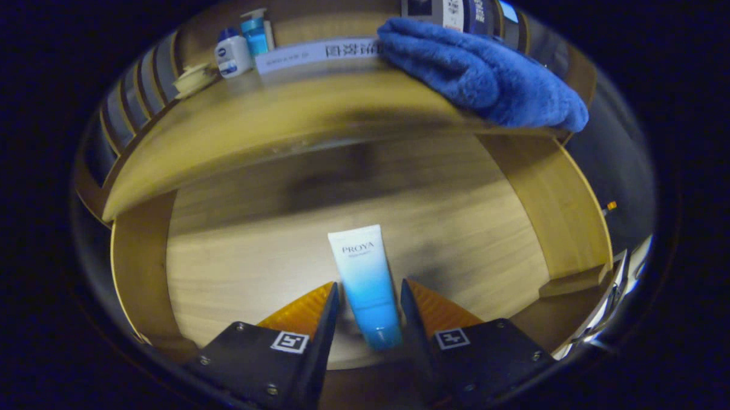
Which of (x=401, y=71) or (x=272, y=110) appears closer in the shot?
(x=272, y=110)

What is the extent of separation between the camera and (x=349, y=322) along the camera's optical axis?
0.447 feet

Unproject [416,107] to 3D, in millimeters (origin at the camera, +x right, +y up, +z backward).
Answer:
(30, 67, -102)

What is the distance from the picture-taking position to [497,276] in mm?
149

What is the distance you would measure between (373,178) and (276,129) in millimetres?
134

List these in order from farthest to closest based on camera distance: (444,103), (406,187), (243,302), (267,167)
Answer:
1. (267,167)
2. (406,187)
3. (243,302)
4. (444,103)

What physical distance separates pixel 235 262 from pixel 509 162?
0.343m

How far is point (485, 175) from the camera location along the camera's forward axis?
0.707 feet

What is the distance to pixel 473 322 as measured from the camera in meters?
0.073

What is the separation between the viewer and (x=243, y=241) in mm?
173

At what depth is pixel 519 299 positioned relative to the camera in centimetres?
13.2

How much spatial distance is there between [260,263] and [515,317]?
0.857ft

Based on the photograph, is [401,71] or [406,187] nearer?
[401,71]

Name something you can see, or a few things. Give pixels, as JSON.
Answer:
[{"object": "white-to-blue tube", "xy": [365, 281]}]

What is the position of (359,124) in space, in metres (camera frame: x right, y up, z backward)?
(-0.003, 0.047, -0.093)

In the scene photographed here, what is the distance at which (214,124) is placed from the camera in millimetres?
107

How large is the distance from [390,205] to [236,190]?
184mm

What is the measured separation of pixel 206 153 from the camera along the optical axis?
0.087 metres
